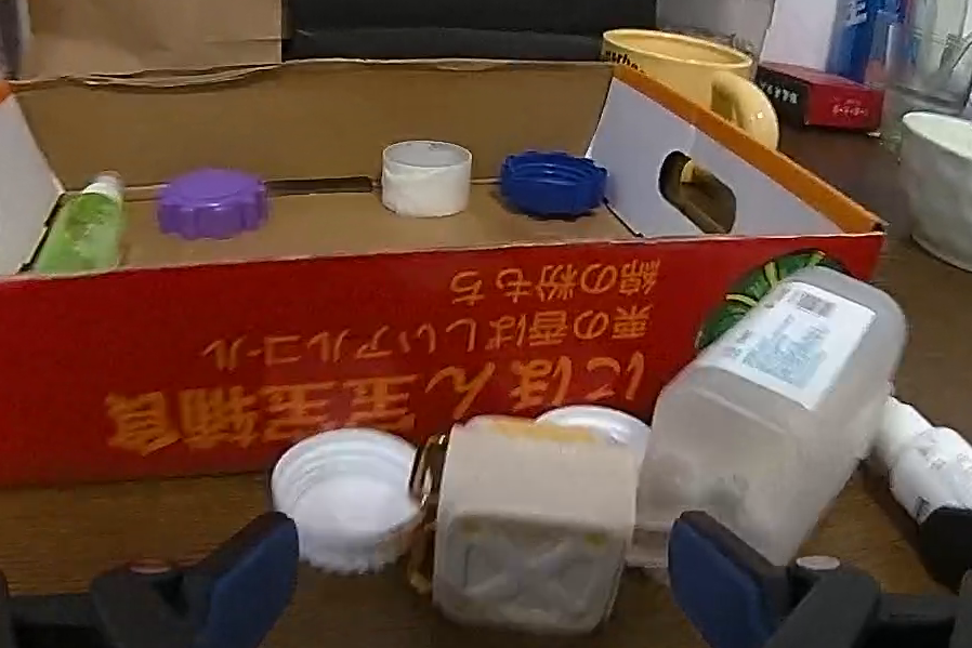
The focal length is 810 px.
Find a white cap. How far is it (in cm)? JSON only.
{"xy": [425, 176], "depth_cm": 38.5}
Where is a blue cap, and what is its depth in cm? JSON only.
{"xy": [552, 180], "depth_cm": 39.8}
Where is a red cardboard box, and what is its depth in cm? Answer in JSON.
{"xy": [79, 364], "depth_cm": 18.9}
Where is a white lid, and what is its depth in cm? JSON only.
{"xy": [346, 496], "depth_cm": 19.8}
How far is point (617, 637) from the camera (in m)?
0.18
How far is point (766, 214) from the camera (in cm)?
30.1
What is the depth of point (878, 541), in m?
0.22
